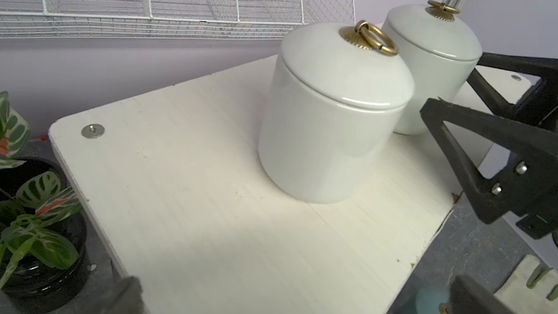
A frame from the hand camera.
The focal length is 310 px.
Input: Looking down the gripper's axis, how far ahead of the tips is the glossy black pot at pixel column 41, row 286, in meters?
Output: 0.186
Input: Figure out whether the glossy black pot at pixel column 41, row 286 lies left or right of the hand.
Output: left
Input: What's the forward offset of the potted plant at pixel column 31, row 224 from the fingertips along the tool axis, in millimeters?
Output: 125
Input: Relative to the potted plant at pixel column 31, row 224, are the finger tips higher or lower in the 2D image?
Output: lower
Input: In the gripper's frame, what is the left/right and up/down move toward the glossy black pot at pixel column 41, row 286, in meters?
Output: left: 0.296; down: 0.250
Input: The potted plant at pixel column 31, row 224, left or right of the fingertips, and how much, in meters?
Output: left: 0.205
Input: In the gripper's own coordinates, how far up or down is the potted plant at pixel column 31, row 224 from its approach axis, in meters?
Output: down: 0.097
